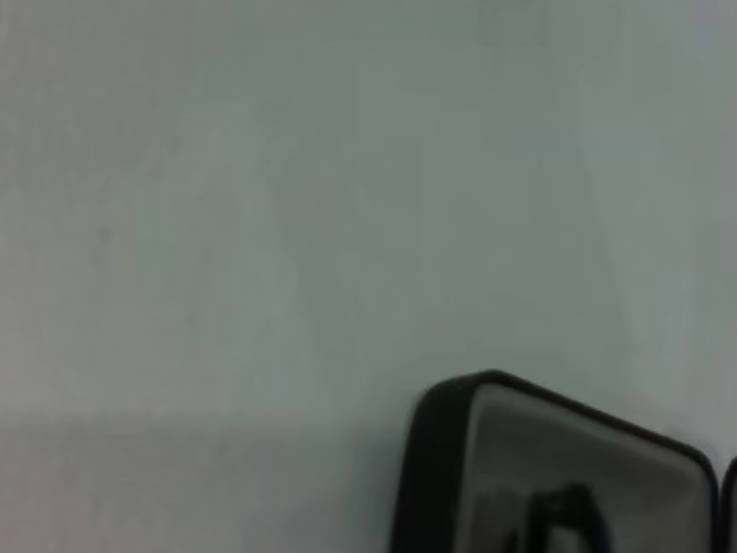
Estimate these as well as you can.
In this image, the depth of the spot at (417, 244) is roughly 9 in.
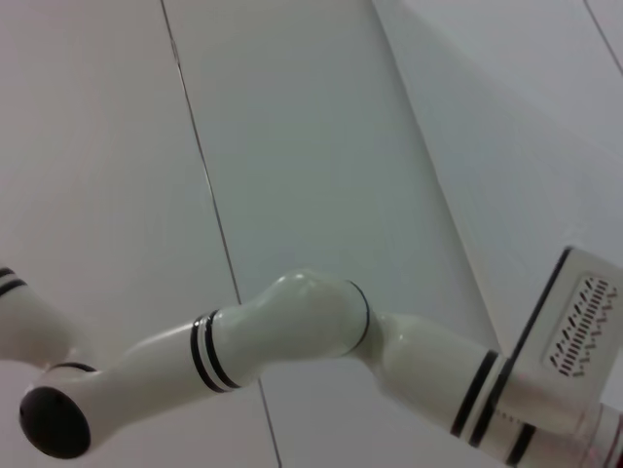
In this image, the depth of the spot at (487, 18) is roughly 34 in.
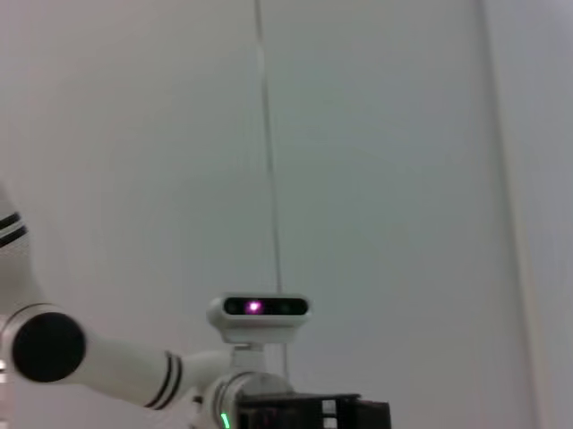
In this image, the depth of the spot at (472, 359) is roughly 33 in.
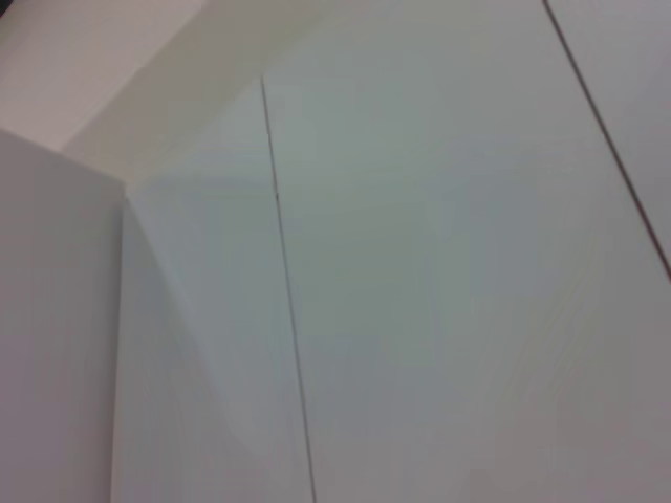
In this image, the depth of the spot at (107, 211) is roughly 42 in.
